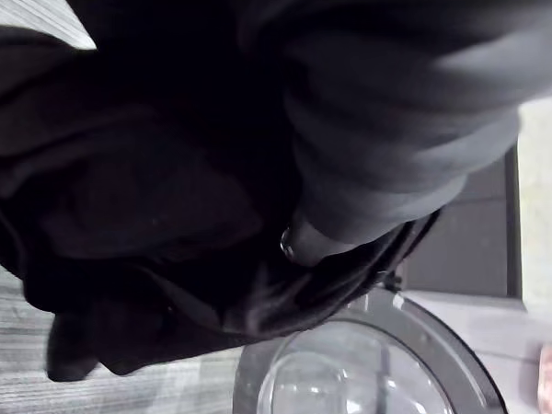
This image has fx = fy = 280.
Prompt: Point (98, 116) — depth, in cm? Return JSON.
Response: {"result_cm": 10.1}

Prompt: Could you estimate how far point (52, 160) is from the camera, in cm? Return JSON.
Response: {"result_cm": 10.6}

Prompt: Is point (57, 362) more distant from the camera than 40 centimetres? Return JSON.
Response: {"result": false}

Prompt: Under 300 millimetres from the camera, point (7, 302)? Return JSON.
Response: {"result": false}

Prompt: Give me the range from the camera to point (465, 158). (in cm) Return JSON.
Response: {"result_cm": 6.9}

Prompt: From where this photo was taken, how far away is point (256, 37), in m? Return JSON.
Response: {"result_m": 0.060}

